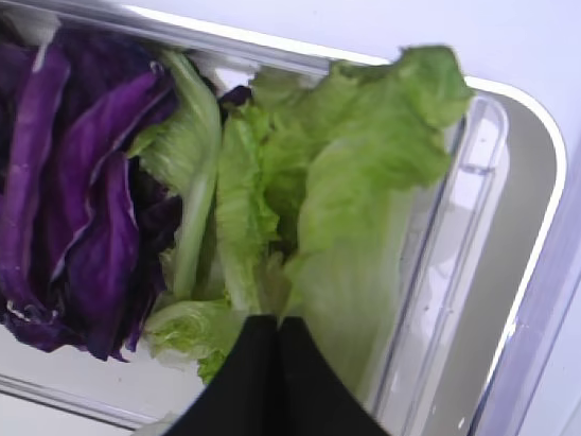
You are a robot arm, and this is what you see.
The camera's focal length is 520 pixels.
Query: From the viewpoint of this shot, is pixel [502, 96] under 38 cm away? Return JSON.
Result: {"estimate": true}
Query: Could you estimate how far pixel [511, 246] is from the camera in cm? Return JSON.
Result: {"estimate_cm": 20.2}
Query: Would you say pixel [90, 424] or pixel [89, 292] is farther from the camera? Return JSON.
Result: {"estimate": "pixel [90, 424]"}
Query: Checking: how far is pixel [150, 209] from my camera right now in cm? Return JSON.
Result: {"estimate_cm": 18.3}
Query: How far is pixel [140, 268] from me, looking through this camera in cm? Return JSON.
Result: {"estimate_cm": 18.7}
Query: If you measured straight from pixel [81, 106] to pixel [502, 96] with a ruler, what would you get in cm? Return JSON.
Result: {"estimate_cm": 14.3}
